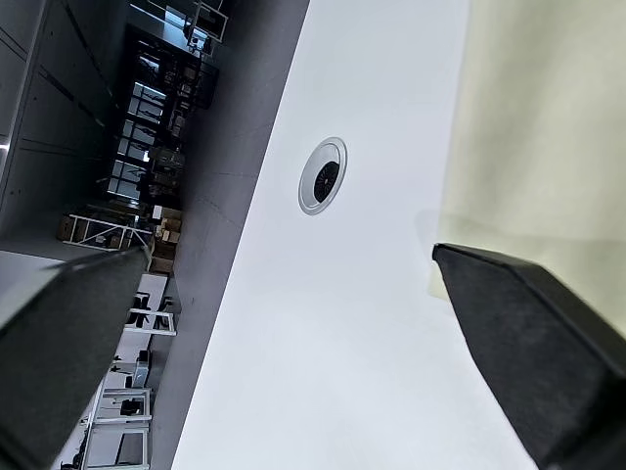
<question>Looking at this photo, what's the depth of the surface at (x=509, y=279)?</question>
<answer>About 6.3 centimetres.</answer>
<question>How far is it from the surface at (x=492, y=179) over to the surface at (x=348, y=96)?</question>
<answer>About 18.7 centimetres.</answer>
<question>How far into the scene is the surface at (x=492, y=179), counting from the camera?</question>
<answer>It's roughly 12.0 centimetres from the lens.</answer>
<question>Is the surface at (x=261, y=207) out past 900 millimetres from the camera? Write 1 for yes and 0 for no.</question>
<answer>0</answer>
